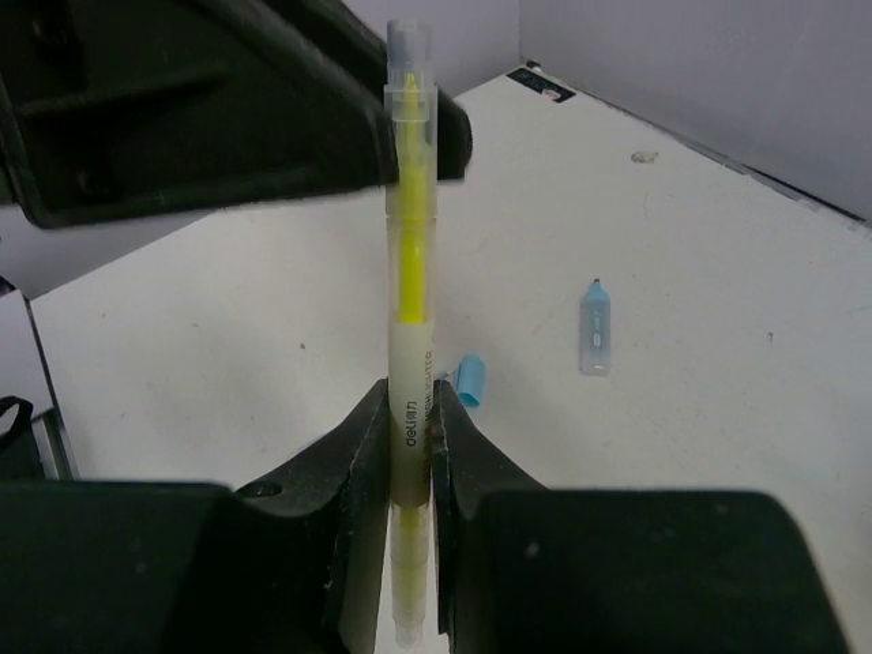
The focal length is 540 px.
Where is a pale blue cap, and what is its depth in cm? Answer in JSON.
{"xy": [470, 374], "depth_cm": 43.3}
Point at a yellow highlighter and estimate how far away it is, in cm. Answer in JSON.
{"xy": [410, 91], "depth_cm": 9.1}
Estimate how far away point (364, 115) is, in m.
0.086
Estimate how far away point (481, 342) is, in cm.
47.4
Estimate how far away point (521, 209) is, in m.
0.577
